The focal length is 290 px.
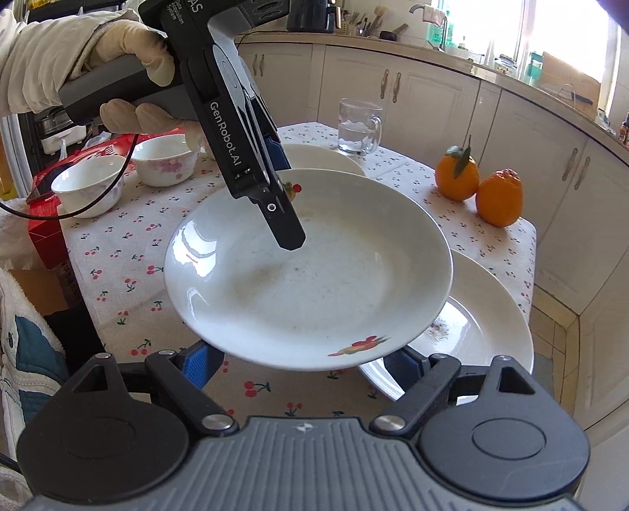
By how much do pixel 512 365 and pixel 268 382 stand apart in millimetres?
153

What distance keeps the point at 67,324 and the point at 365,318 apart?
0.378m

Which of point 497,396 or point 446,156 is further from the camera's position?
point 446,156

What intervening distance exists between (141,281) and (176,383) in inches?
8.06

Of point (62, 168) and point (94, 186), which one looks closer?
point (94, 186)

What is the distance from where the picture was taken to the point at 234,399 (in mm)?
175

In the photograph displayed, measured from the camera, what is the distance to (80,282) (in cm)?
22.4

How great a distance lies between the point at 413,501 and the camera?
3.5 centimetres

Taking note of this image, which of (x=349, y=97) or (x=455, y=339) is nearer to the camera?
(x=455, y=339)

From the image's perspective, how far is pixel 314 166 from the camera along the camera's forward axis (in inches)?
16.69

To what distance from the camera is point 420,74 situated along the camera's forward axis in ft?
3.036

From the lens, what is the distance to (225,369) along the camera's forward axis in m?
0.190

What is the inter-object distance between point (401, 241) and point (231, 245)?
0.107m

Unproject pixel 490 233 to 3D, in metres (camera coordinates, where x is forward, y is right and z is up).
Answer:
(0.372, 0.278, 0.055)

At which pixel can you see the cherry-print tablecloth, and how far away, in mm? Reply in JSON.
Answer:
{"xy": [130, 251], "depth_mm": 266}

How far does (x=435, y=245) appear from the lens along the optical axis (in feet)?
0.506

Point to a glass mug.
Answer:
(360,125)

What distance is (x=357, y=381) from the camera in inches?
7.59

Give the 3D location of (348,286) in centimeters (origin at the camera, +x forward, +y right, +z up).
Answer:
(17.1, 2.6, -1.0)
